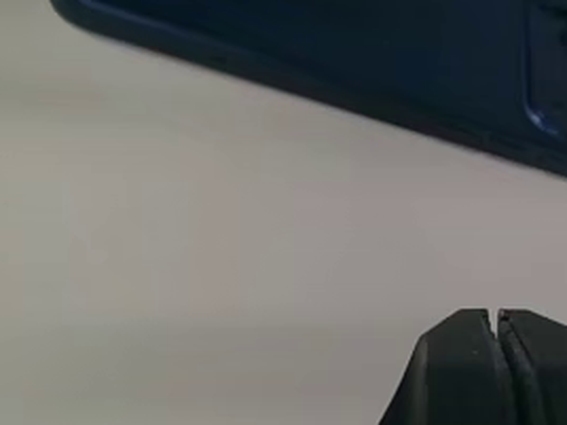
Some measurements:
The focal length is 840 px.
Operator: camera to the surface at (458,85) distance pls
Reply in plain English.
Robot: The camera is 20.8 cm from the surface at (458,85).
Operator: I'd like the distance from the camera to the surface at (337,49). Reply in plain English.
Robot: About 20.6 cm from the camera.
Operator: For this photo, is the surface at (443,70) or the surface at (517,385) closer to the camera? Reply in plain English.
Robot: It looks like the surface at (517,385) is nearer.
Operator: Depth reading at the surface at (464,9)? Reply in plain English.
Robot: It's 22.7 cm away.
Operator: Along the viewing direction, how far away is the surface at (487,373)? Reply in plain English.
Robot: It's roughly 7.3 cm from the lens.
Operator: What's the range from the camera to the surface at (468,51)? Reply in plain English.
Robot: 21.7 cm or so.
